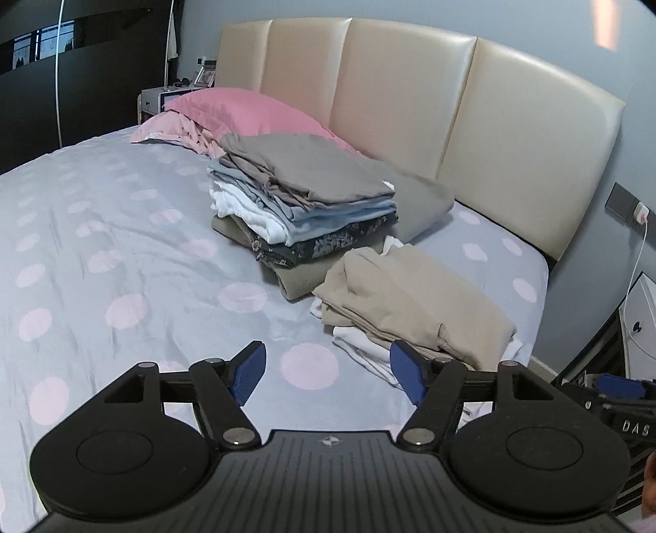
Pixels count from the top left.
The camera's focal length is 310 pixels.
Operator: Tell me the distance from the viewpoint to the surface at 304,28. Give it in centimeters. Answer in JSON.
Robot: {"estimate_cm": 95}
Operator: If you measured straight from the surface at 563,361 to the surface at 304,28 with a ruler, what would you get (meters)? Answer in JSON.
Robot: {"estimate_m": 1.65}
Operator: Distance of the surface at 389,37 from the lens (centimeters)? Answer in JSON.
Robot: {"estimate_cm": 77}
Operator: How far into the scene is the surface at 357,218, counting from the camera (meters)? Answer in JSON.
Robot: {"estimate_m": 0.47}
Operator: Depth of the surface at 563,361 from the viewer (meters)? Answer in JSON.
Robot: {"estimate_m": 0.86}
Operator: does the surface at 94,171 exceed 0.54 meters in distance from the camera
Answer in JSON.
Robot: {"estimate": true}
